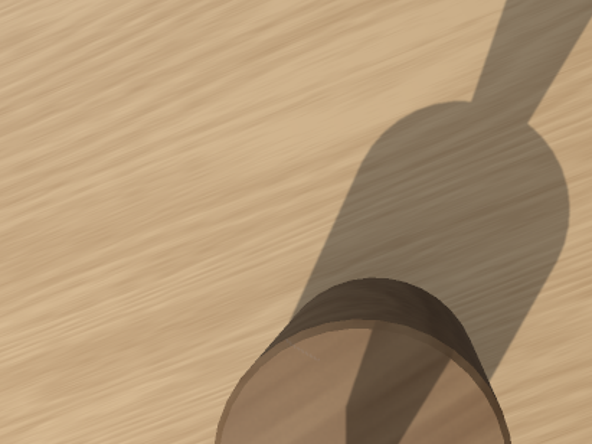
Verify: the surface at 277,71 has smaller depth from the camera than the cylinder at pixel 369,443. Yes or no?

no

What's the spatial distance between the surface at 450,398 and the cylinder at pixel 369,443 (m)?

Straight line: 0.015 meters.

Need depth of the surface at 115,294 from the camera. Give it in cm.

That's 17.8 centimeters.

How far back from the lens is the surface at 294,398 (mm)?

113 millimeters.

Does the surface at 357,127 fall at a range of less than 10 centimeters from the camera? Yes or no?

no

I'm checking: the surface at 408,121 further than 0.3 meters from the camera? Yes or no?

no

